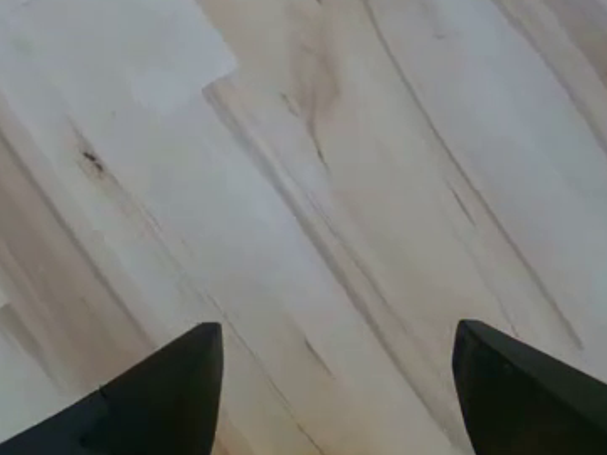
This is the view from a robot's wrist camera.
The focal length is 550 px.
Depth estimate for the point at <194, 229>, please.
22.0 cm.
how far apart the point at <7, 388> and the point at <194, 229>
9.6 cm.
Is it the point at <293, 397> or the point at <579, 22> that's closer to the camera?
The point at <293, 397>.
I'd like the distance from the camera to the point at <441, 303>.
22.7 cm.
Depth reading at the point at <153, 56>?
22.7 cm.
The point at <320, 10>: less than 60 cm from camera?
Yep.
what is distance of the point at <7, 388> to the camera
20.5 cm.
